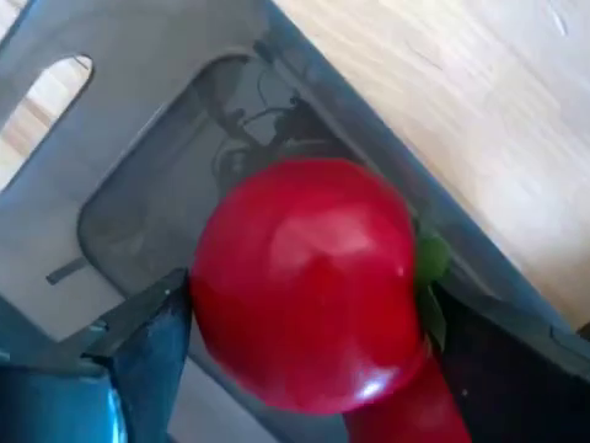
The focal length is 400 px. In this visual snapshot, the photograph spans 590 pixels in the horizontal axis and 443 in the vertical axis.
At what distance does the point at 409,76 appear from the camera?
15.0 cm

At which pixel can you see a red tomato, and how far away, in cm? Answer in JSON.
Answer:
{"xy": [304, 283], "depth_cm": 8.8}

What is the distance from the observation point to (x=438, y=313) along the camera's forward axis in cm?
9.6

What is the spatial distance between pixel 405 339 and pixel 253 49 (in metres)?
0.118

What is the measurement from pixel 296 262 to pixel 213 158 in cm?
9.2

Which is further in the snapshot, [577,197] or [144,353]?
[577,197]

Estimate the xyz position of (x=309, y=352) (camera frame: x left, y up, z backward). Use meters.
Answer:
(-0.003, -0.029, -0.090)

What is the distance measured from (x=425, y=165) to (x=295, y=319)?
97mm

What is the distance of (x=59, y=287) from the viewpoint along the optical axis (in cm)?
19.2

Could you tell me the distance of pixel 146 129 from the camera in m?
0.165

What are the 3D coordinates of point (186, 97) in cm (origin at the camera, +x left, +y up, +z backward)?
(4.4, 5.0, -16.0)

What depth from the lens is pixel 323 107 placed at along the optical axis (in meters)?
0.156

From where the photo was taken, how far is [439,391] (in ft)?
0.371

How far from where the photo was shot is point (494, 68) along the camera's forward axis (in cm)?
14.7

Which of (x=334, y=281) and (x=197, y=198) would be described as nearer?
(x=334, y=281)

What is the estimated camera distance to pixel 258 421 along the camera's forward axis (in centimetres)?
20.0

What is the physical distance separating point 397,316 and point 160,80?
0.424 feet

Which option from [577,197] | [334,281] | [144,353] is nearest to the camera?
[144,353]
